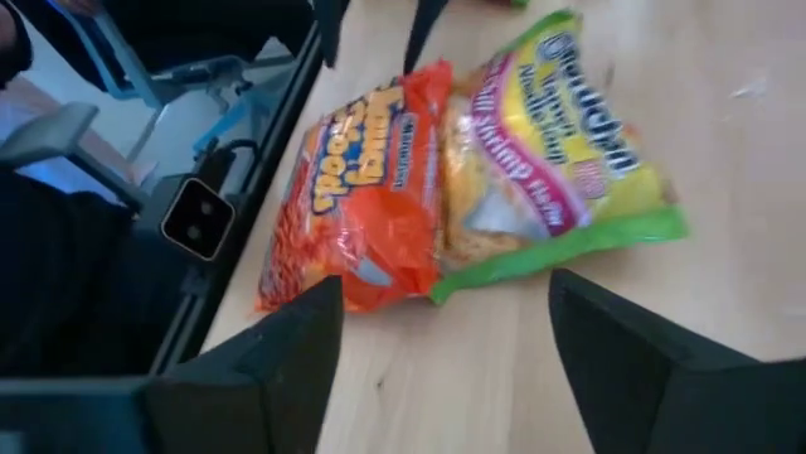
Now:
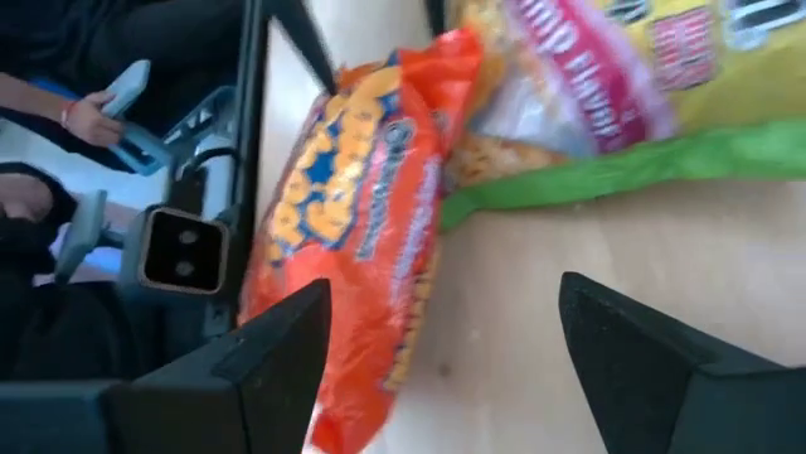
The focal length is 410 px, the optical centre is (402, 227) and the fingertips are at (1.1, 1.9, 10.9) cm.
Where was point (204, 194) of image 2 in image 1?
[226, 176]
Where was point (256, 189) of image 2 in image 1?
[268, 187]
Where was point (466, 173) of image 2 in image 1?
[460, 257]
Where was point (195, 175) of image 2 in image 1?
[224, 158]
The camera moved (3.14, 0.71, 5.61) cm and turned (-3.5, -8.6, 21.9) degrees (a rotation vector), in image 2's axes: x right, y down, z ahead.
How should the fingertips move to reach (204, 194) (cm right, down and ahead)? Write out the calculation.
In image 1: (226, 176)
Lens distortion: small
With the camera's turn undone = (226, 176) rotated by (3.5, 8.6, -21.9) degrees = (283, 209)
Parallax in x = 283 - 204 = 79 px
Pixels from centre = 283 - 402 = -119 px
Depth = (focal length * move right - pixels from centre * move ahead) / parallax = (410 * 3.14 - (-119) * 5.61) / 79 = (1287.4 - (-667.59)) / 79 = 1954.99 / 79 = 24.7 cm
Right of the camera = (x - centre x) * depth / focal length = (204 - 402) * 24.7 / 410 = -11.9 cm
Down from the camera = (y - centre y) * depth / focal length = (194 - 227) * 24.7 / 410 = -2.0 cm
From the fingertips = (right, down, depth) - fingertips = (-11.9, -2.0, 24.7) - (1.1, 1.9, 10.9) = (-13.0, -3.9, 13.8) cm
Between the fingers? no
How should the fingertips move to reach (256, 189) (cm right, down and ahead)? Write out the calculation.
In image 1: (268, 187)
Lens distortion: small
With the camera's turn undone = (268, 187) rotated by (3.5, 8.6, -21.9) degrees = (322, 204)
Parallax in x = 322 - 256 = 66 px
Pixels from centre = 322 - 402 = -80 px
Depth = (focal length * move right - pixels from centre * move ahead) / parallax = (410 * 3.14 - (-80) * 5.61) / 66 = (1287.4 - (-448.8)) / 66 = 1736.2 / 66 = 26.3 cm
Right of the camera = (x - centre x) * depth / focal length = (256 - 402) * 26.3 / 410 = -9.4 cm
Down from the camera = (y - centre y) * depth / focal length = (189 - 227) * 26.3 / 410 = -2.4 cm
From the fingertips = (right, down, depth) - fingertips = (-9.4, -2.4, 26.3) - (1.1, 1.9, 10.9) = (-10.5, -4.3, 15.4) cm
Between the fingers? no
